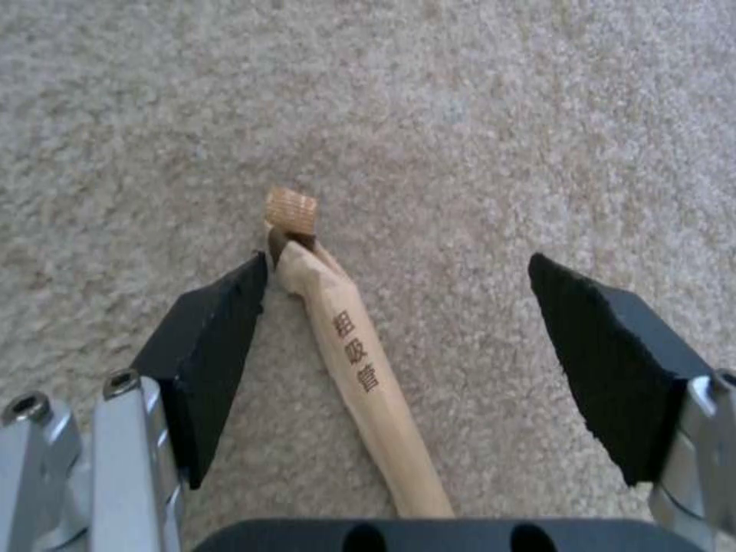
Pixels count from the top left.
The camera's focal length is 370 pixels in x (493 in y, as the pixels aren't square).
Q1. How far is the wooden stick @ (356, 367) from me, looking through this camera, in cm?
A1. around 11.8 cm

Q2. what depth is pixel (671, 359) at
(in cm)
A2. around 7.9 cm

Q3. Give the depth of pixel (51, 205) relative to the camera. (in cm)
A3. around 11.6 cm

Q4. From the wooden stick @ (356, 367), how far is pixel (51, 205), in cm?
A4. around 10.4 cm

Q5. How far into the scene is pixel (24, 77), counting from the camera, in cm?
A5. around 12.2 cm

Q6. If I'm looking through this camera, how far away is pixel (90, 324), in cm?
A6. around 11.2 cm

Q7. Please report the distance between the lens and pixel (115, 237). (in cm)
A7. around 11.9 cm

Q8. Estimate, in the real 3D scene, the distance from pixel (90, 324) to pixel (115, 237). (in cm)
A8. around 2.2 cm

